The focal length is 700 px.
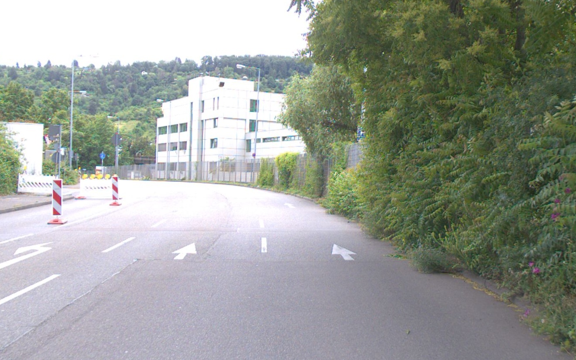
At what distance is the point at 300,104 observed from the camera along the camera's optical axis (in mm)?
35882

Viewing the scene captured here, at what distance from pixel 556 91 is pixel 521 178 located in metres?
1.23

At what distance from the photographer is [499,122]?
905 centimetres

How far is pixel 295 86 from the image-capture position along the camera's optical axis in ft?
121

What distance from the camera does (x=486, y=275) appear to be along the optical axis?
9687 millimetres

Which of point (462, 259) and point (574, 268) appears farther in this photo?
point (462, 259)

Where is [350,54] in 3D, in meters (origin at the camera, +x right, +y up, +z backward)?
(1.51, 2.91, -17.02)

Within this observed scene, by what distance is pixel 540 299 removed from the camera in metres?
7.82

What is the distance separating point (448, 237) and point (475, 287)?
7.44ft

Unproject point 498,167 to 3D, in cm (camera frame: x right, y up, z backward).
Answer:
(261, 15, -859)

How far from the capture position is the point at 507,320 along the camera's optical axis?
297 inches

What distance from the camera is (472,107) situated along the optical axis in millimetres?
10323

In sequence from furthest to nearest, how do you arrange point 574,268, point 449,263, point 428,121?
1. point 428,121
2. point 449,263
3. point 574,268

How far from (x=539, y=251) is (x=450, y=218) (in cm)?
438

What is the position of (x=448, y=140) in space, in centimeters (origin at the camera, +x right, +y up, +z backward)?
(266, 62, -1153)

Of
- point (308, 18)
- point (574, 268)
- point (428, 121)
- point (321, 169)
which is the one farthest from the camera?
point (321, 169)

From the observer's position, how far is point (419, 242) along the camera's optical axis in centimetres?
1373

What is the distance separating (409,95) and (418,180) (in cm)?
153

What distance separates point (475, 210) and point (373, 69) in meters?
7.55

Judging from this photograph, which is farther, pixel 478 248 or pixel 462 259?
pixel 462 259

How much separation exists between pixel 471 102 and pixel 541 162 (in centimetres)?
314

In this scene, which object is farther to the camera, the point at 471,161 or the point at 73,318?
the point at 471,161

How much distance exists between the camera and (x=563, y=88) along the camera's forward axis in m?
7.12
